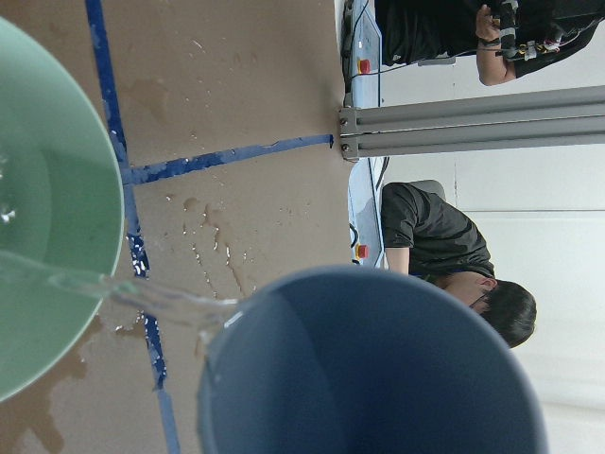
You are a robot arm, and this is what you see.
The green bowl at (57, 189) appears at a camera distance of 0.18 metres.
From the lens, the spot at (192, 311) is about 0.29 metres away.
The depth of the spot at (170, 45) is 0.27 metres.
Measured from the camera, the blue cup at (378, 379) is 0.18 metres away.
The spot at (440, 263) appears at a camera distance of 1.37 metres.
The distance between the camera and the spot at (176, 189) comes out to 0.28 metres.
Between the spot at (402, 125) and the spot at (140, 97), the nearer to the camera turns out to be the spot at (140, 97).
